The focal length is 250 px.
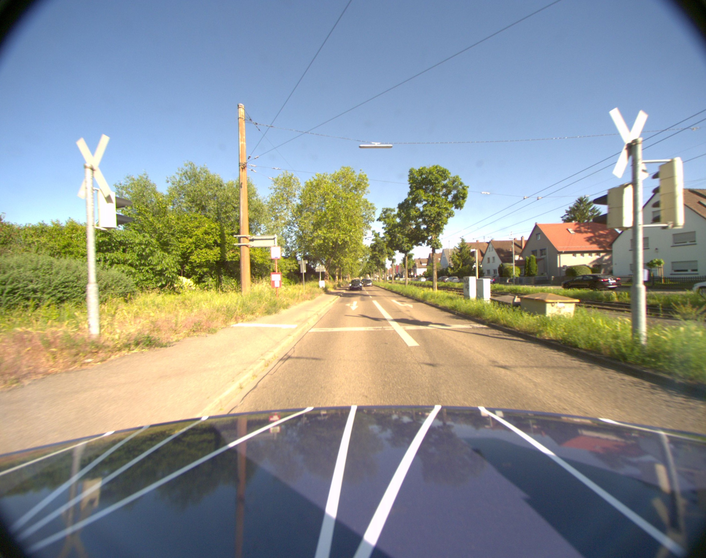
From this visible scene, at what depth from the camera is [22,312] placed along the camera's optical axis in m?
7.12

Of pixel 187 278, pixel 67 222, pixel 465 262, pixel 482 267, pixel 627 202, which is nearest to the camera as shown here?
pixel 627 202

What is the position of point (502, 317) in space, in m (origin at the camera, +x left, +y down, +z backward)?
(-4.75, 1.13, -7.95)

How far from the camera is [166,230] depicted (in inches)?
595

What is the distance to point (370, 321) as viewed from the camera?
10.2 m

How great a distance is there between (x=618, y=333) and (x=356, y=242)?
97.0 ft

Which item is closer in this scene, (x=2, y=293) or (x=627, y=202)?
(x=627, y=202)

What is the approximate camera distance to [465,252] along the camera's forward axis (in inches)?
2379

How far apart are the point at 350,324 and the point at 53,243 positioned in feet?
49.3

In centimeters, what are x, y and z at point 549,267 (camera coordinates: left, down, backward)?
(-3081, -227, -3907)

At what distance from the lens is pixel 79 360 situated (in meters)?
4.10

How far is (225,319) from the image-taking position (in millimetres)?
7670

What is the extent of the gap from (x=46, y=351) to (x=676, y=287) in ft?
110

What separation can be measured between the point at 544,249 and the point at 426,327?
42.8m

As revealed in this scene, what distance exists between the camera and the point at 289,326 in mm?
8454

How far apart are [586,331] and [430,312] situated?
6.51 metres

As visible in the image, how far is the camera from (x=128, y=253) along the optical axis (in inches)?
560

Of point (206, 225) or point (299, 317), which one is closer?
point (299, 317)

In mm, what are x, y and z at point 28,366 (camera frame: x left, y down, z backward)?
(5029, 1302, -3821)

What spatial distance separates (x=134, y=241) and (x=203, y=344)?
36.5ft

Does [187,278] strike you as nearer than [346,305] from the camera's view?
No

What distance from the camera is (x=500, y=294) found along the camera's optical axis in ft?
69.4

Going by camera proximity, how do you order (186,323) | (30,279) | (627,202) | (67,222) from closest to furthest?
(627,202), (186,323), (30,279), (67,222)
